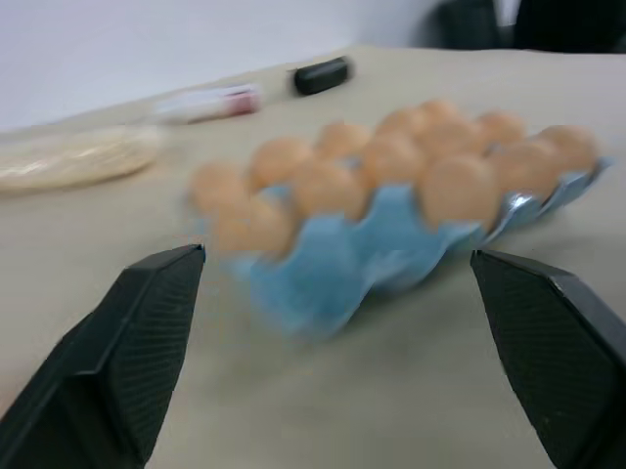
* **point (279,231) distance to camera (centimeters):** 18.8
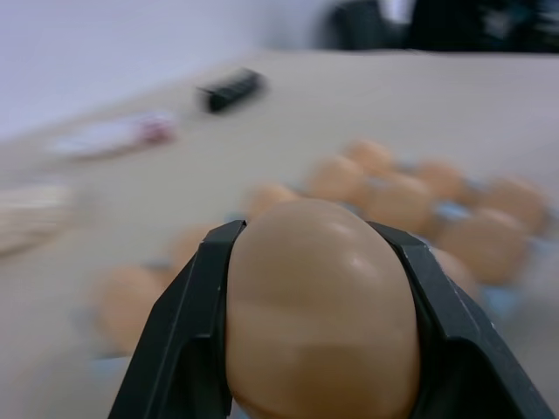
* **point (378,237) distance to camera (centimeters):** 7.2
